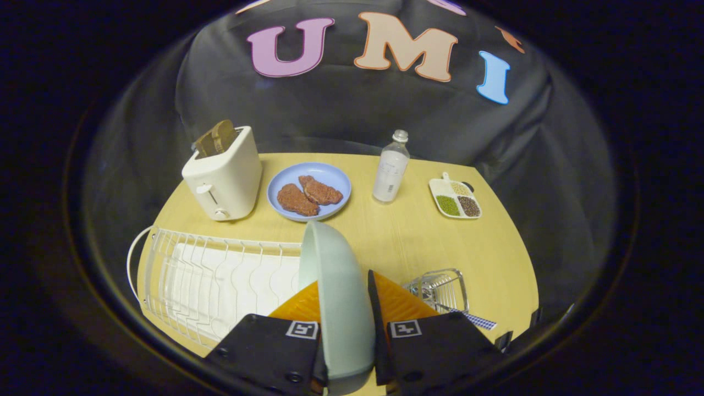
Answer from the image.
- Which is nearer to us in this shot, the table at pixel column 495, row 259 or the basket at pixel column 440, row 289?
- That would be the basket.
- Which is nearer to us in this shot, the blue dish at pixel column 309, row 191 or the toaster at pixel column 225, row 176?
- That would be the toaster.
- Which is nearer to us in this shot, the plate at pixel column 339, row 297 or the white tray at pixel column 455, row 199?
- That would be the plate.
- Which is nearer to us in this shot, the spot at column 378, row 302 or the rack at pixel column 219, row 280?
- That would be the spot at column 378, row 302.
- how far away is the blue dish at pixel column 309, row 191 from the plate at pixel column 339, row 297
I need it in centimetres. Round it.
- Somewhere around 37 centimetres.
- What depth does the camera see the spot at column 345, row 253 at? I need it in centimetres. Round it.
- I'd estimate 11 centimetres.
